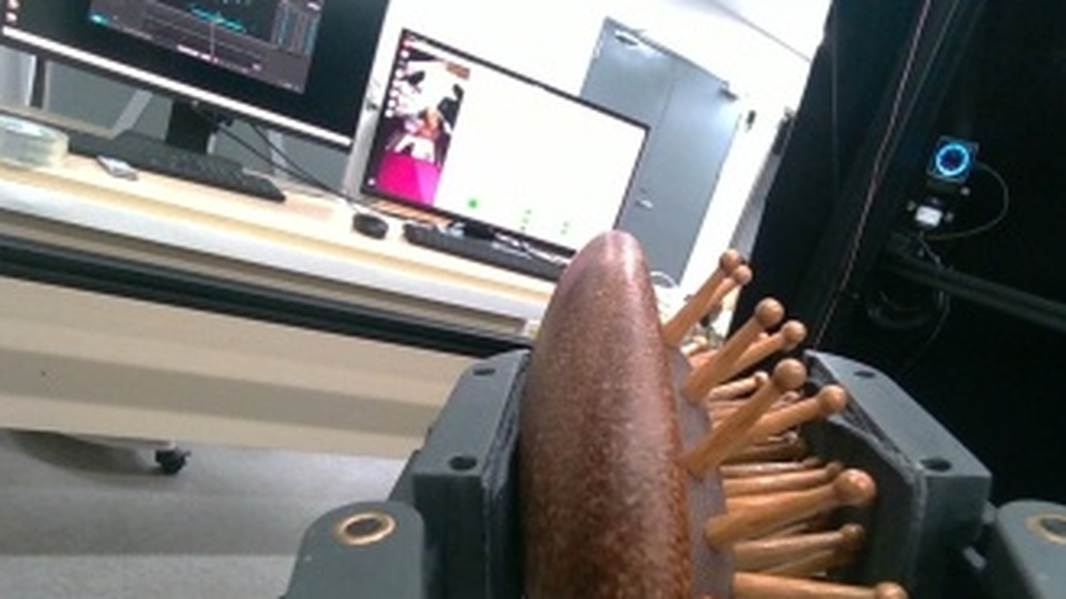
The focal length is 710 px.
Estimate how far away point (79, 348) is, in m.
1.098
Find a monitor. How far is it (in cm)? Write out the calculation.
Pixel: (497, 153)
Endpoints: (385, 111), (623, 196)
Size in the image = √((623 − 385)² + (196 − 111)²) = 253 px
Actual size ≈ 58.6 cm
Distance = focal length × actual size ÷ size in the image = 710 × 58.6 ÷ 253 = 164.5 cm
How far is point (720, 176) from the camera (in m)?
5.160
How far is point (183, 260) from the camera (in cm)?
106.1
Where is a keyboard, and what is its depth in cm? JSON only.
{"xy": [503, 254], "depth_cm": 156.8}
